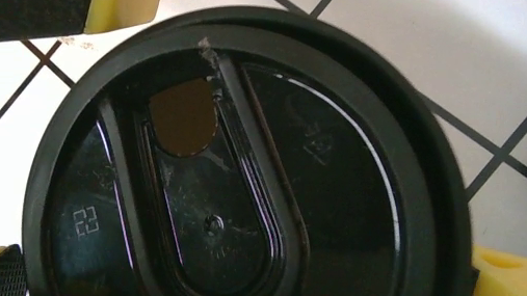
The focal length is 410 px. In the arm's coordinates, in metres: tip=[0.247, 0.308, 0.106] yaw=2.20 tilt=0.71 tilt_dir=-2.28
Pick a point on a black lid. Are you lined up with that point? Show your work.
Black lid: pixel (244, 185)
Where the gripper would land if lowered straight down: (221, 266)
Error right in the picture ≈ 0.008 m
Error up in the picture ≈ 0.018 m
Picture right, in the arm's axes = (cos(yaw), sin(yaw)) = (cos(2.20), sin(2.20)) = (-0.589, 0.808)
Picture up, in the arm's axes = (-sin(yaw), cos(yaw)) = (-0.808, -0.589)
Move = error right × picture right + error up × picture up = 0.008 × (-0.589, 0.808) + 0.018 × (-0.808, -0.589) = (-0.019, -0.004) m
Goal = tip + move = (0.247, 0.308) + (-0.019, -0.004) = (0.228, 0.304) m
Length of the move = √((-0.019)² + (-0.004)²) = 0.019 m
Lined up (within 0.02 m)? 0.019 < 0.02, so yes
